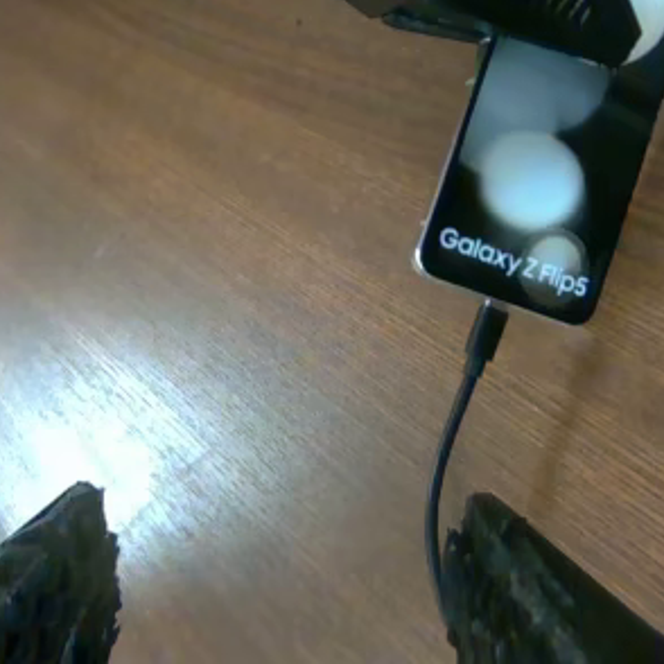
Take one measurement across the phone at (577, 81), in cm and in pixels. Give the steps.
True size ≈ 6.0 cm
Endpoints: (483, 49), (659, 109)
Size in pixels = √((659 - 483)² + (109 - 49)²) = 186 px
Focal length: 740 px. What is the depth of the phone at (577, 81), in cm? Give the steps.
Distance = focal length × true size / size in pixels = 740 × 6.0 / 186 = 23.9 cm
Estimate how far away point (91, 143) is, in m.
0.47
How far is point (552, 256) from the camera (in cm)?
23.0
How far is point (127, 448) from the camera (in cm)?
37.4
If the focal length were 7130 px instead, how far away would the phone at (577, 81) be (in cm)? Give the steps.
Distance = focal length × true size / size in pixels = 7130 × 6.0 / 186 = 230.0 cm
